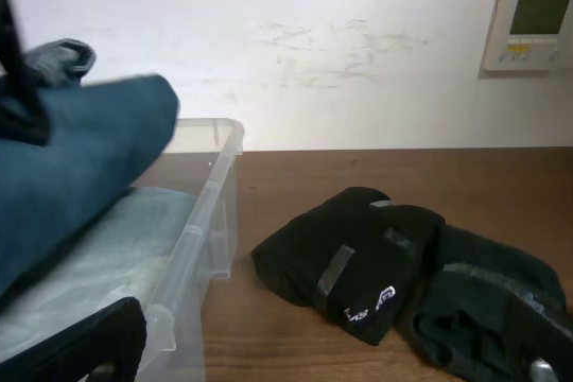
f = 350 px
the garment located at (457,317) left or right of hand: right
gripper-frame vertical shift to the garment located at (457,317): down: 4.7 inches
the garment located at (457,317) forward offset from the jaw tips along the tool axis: 4.7 inches
